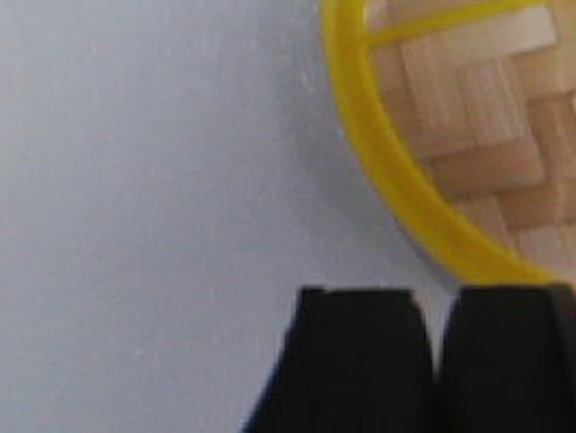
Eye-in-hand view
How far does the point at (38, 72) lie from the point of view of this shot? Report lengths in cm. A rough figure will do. 37
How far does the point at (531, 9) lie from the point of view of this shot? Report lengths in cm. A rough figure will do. 30
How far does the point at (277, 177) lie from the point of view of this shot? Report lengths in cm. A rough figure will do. 35
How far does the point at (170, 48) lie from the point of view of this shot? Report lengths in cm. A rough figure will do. 36
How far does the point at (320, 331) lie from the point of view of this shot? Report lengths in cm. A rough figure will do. 11
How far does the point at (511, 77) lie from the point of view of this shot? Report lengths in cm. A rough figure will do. 31
